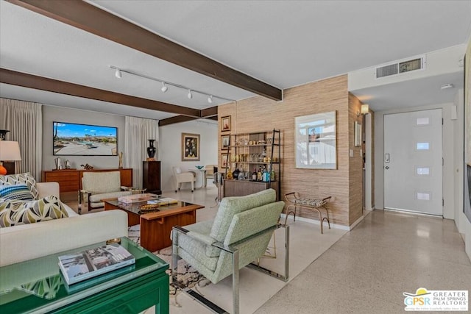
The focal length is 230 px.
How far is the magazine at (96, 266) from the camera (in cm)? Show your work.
Edges: (62, 275), (130, 252)
Physical span ≈ 36.7 cm
Span in the image = √((130 - 62)² + (275 - 252)²) = 72 px
Distance from the camera = focal length × physical span / span in the image = 230 × 36.7 / 72 = 117.2 cm
